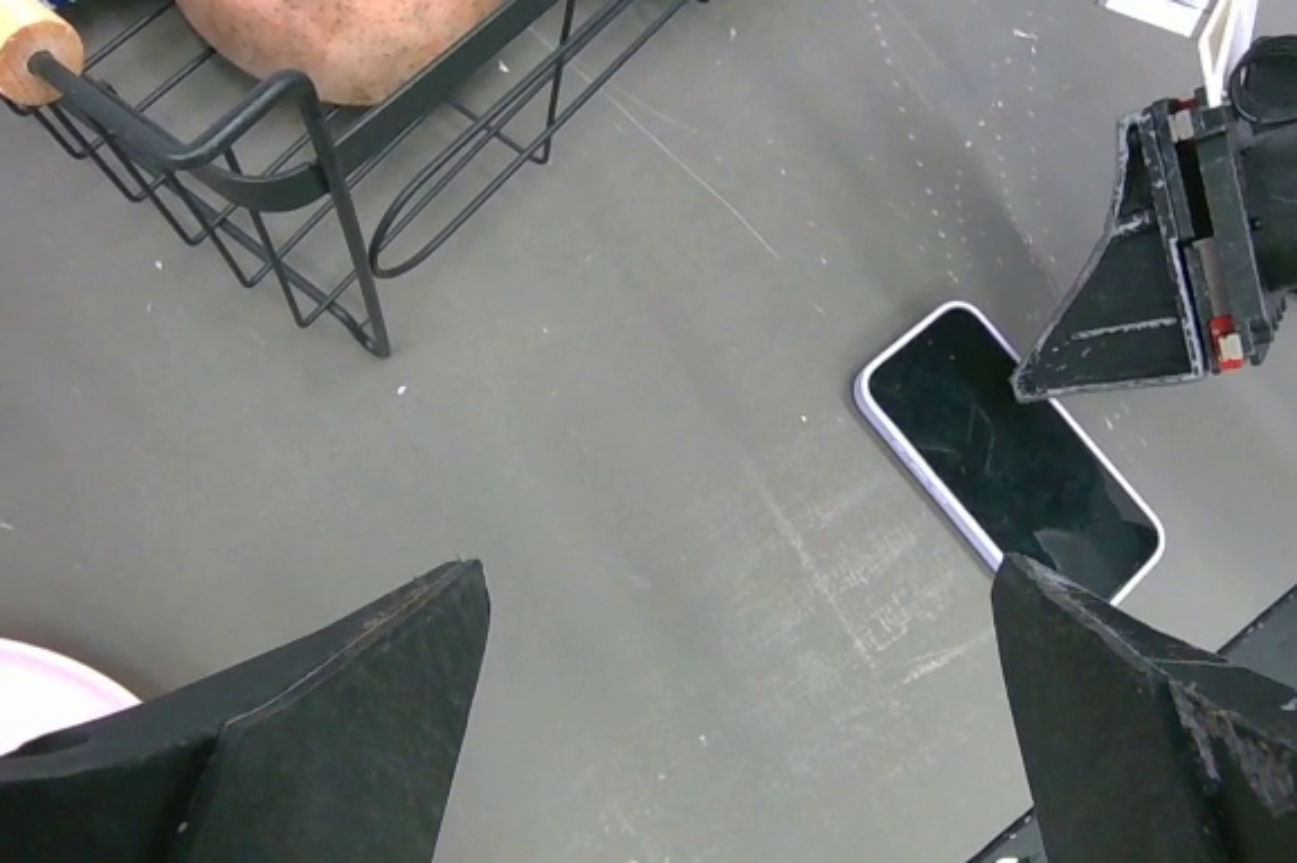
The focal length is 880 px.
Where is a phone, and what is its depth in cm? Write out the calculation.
Pixel: (1012, 468)
Edges: (900, 340), (1123, 599)
Apparent size = √((1123 - 900)² + (599 - 340)²) = 342 px
Real size ≈ 15.2 cm
Distance from the camera = focal length × real size / apparent size = 880 × 15.2 / 342 = 39.1 cm
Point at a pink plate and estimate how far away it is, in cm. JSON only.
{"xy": [52, 693], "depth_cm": 28.8}
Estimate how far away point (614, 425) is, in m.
0.369
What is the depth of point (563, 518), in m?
0.355
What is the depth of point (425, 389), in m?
0.356
